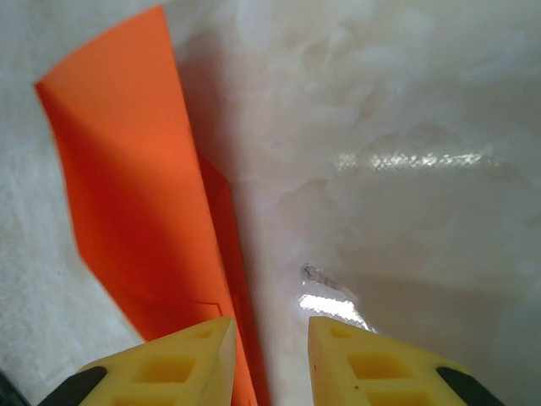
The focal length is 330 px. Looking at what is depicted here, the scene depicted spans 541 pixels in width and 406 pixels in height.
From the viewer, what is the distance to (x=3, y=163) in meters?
0.295

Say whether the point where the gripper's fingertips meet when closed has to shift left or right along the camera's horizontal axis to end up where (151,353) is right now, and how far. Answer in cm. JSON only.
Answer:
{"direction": "left", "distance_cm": 2.6}

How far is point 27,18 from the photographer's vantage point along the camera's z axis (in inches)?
8.52

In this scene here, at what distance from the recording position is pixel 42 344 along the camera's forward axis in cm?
30.3

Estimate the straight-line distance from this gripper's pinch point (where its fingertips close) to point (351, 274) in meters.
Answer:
0.029

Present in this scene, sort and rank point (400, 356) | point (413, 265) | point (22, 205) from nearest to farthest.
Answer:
1. point (400, 356)
2. point (413, 265)
3. point (22, 205)

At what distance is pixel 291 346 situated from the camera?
0.389 ft

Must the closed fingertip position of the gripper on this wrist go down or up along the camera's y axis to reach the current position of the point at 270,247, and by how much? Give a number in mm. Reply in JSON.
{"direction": "up", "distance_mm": 21}

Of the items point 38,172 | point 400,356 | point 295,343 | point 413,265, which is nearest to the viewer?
point 400,356

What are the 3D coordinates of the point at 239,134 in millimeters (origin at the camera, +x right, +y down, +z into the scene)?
(-11, -26, 119)

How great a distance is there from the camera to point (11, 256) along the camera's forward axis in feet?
1.061

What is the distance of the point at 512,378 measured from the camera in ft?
0.255

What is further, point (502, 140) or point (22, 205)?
point (22, 205)

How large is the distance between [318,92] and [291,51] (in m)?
0.016

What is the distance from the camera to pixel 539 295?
0.238ft

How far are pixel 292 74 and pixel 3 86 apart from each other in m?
0.280

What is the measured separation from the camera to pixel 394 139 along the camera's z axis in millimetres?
87

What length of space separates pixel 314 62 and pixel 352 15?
1.5 cm

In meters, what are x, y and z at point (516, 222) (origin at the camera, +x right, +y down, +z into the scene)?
(0.055, 0.003, 0.073)

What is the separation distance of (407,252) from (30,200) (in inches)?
11.43

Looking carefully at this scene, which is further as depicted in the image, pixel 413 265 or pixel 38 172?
pixel 38 172

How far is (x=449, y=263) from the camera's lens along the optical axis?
0.083m

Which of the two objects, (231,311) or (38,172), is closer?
(231,311)

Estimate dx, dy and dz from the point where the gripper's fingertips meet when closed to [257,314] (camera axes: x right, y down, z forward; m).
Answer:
(-0.006, 0.006, 0.033)

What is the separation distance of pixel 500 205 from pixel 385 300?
3.9 cm

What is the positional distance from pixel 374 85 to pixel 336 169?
0.025 meters

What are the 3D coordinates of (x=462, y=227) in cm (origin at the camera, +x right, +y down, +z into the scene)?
(4.6, 0.5, 8.0)
